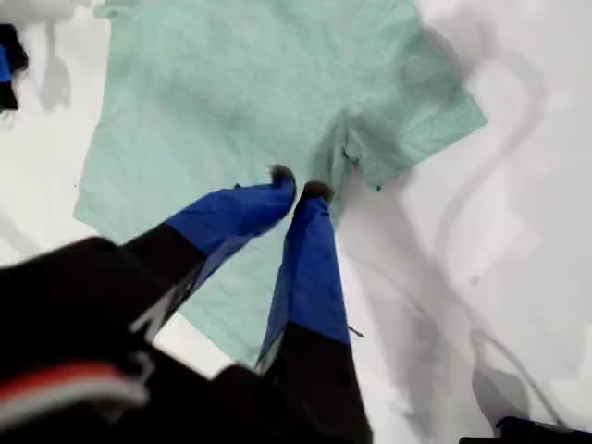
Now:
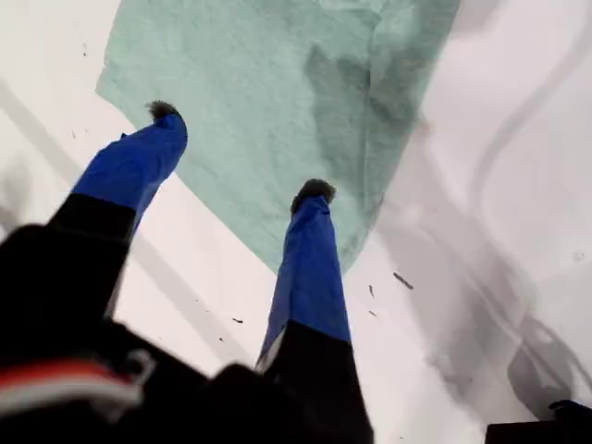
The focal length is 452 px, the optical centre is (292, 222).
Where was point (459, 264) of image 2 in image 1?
[393, 306]
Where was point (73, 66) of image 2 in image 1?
[54, 198]
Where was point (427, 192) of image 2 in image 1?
[354, 250]
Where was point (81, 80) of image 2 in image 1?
[62, 209]
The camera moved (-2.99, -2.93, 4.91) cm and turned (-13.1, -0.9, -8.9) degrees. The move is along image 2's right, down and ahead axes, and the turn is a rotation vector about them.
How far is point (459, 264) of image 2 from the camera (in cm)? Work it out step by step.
Same point in image 1: (393, 306)
Lens distortion: small
Corrected for the turn = (393, 306) rotated by (13.1, 0.9, 8.9) degrees = (392, 217)
Parallax in x = 392 - 459 = -67 px
Pixels from centre = 392 - 292 = 100 px
Depth = (focal length * move right - pixels from centre * move ahead) / parallax = (452 * (-2.99) - 100 * 4.91) / (-67) = (-1351.48 - 491) / (-67) = -1842.48 / (-67) = 27.5 cm
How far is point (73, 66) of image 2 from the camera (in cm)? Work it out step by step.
Same point in image 1: (54, 198)
Lens distortion: small
Corrected for the turn = (54, 198) rotated by (13.1, 0.9, 8.9) degrees = (67, 54)
Parallax in y = 54 - 66 = -12 px
Pixels from centre = 54 - 222 = -168 px
Depth = (focal length * move down - pixels from centre * move ahead) / parallax = (452 * (-2.93) - (-168) * 4.91) / (-12) = (-1324.36 - (-824.88)) / (-12) = -499.48 / (-12) = 41.6 cm
